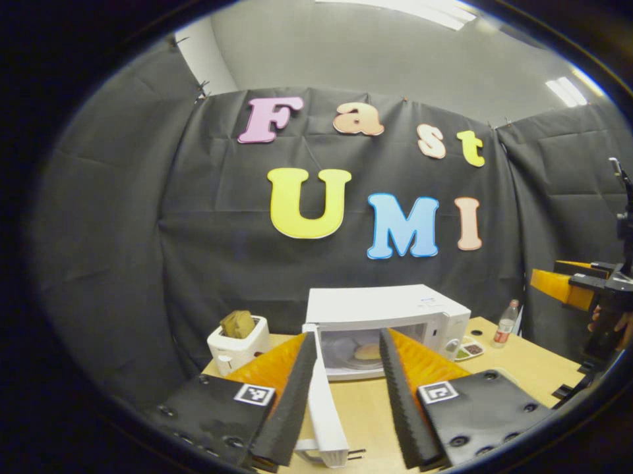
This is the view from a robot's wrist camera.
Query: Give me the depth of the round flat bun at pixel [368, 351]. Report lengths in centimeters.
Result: Roughly 56 centimeters
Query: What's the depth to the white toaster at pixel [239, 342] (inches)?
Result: Roughly 18 inches
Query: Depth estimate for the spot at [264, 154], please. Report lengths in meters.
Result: Roughly 0.83 meters
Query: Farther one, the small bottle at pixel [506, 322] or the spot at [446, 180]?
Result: The spot at [446, 180]
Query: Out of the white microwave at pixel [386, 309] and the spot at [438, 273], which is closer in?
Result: The white microwave at pixel [386, 309]
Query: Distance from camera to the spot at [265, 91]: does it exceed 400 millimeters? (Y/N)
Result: Y
